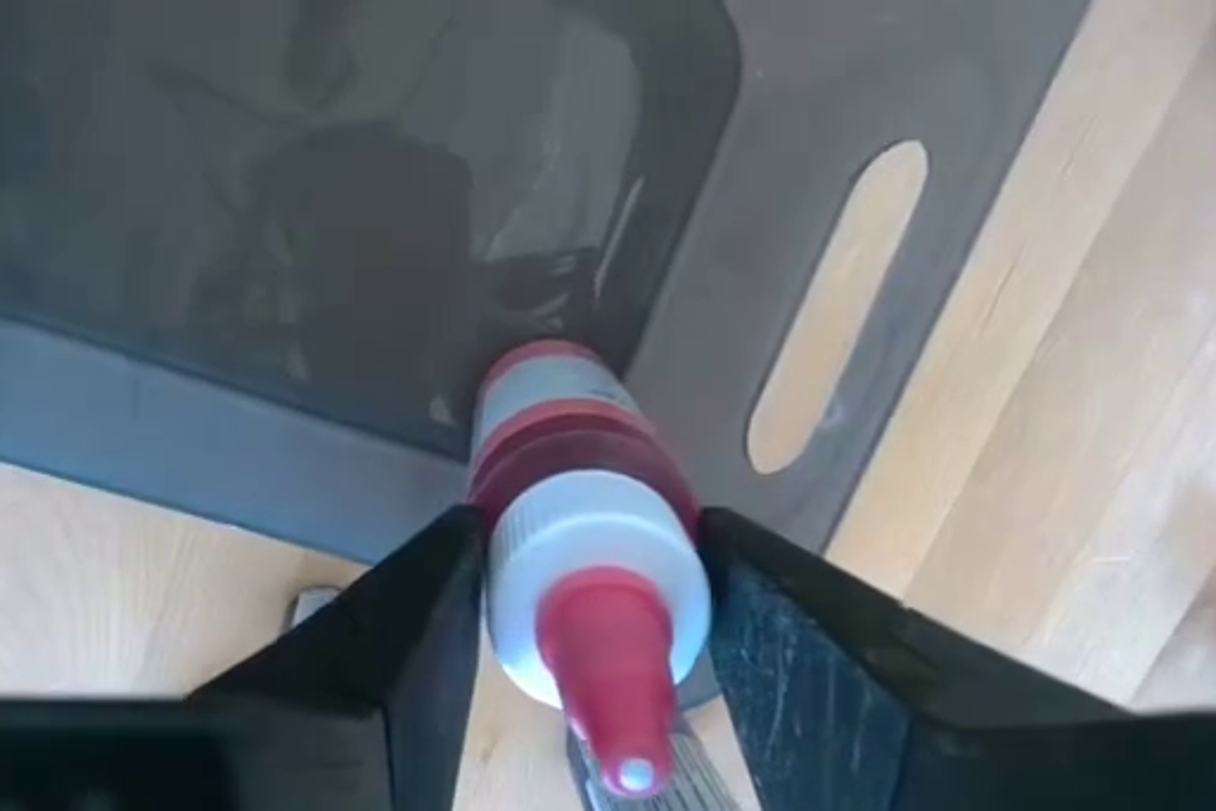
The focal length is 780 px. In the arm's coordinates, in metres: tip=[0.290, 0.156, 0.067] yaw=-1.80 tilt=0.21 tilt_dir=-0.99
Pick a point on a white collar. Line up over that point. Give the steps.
White collar: at (581, 551)
Spot straight below the gripper: (580, 559)
Offset right in the picture ~ -0.004 m
Offset up in the picture ~ 0.006 m
Picture right, in the arm's axes = (cos(yaw), sin(yaw)) = (cos(-1.80), sin(-1.80)) = (-0.227, -0.974)
Picture up, in the arm's axes = (-sin(yaw), cos(yaw)) = (0.974, -0.227)
Move = offset right * picture right + offset up * picture up = -0.004 * (-0.227, -0.974) + 0.006 * (0.974, -0.227) = (0.007, 0.003) m
Target = tip + move = (0.290, 0.156) + (0.007, 0.003) = (0.297, 0.159) m
Distance to move = sqrt(0.007**2 + 0.003**2) = 0.008 m
Lined up already (within 0.02 m)? 0.008 < 0.02, so yes
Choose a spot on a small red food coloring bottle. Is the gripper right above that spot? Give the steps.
Small red food coloring bottle: at (565, 451)
Spot straight below the gripper: (580, 559)
Offset right in the picture ~ -0.001 m
Offset up in the picture ~ 0.014 m
Picture right, in the arm's axes = (cos(yaw), sin(yaw)) = (cos(-1.80), sin(-1.80)) = (-0.227, -0.974)
Picture up, in the arm's axes = (-sin(yaw), cos(yaw)) = (0.974, -0.227)
Move = offset right * picture right + offset up * picture up = -0.001 * (-0.227, -0.974) + 0.014 * (0.974, -0.227) = (0.014, -0.002) m
Target = tip + move = (0.290, 0.156) + (0.014, -0.002) = (0.304, 0.154) m
Distance to move = sqrt(0.014**2 + (-0.002)**2) = 0.014 m
Lined up (within 0.02 m)? 0.014 < 0.02, so yes
